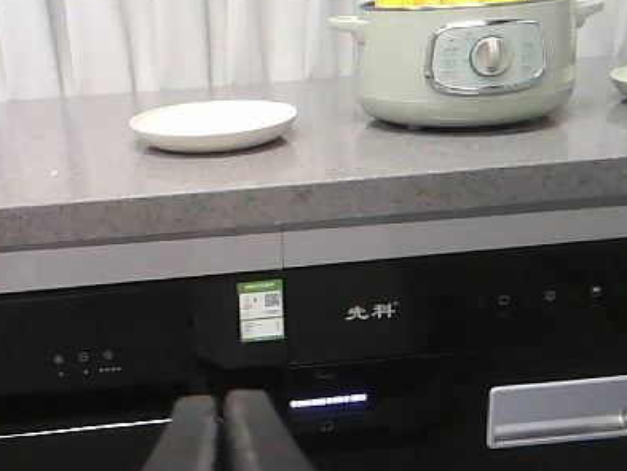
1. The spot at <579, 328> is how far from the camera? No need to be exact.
86 centimetres.
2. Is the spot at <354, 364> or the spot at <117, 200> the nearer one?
The spot at <117, 200>.
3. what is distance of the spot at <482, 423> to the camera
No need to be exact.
88 centimetres.
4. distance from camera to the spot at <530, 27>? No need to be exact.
85 centimetres.
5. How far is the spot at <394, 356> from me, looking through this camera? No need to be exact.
83 centimetres.
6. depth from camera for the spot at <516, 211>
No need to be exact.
80 centimetres.
